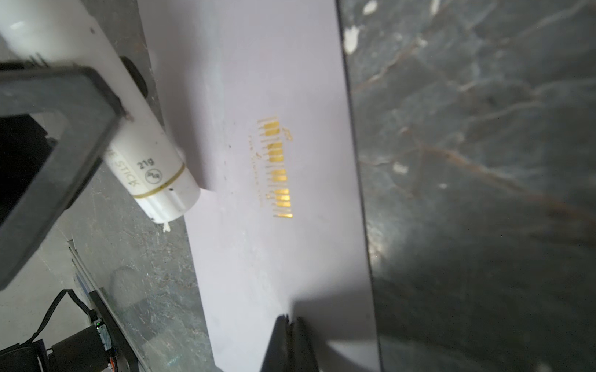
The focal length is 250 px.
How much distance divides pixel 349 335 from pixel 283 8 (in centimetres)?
9.8

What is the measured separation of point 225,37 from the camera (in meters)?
0.089

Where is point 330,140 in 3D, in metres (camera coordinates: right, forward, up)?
(0.009, 0.071, 0.012)

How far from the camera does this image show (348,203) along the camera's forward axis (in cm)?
7.2

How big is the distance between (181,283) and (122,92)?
0.125 m

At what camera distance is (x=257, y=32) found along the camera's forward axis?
7.9cm

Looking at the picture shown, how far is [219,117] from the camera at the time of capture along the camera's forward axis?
0.330 feet

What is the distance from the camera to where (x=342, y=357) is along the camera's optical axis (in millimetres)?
85

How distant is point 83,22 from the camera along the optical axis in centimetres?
7.5

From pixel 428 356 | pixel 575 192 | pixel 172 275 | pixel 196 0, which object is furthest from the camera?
pixel 172 275

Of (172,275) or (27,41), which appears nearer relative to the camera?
(27,41)

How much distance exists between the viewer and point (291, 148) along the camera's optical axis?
0.264 ft

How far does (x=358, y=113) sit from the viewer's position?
6.5 centimetres

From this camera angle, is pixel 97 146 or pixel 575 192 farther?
pixel 97 146

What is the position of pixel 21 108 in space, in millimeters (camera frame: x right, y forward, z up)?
(-80, 69, 21)

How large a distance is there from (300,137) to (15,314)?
2.621ft

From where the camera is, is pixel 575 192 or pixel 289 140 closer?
pixel 575 192

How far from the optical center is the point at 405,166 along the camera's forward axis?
0.060 meters

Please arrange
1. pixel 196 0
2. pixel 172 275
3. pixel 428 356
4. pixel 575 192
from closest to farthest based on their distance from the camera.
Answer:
pixel 575 192, pixel 428 356, pixel 196 0, pixel 172 275

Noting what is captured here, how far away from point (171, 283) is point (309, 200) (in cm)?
14.9

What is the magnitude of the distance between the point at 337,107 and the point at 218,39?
0.056 m

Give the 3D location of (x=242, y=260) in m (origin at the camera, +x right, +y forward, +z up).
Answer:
(-0.025, 0.111, -0.032)

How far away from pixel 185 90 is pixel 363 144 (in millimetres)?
90
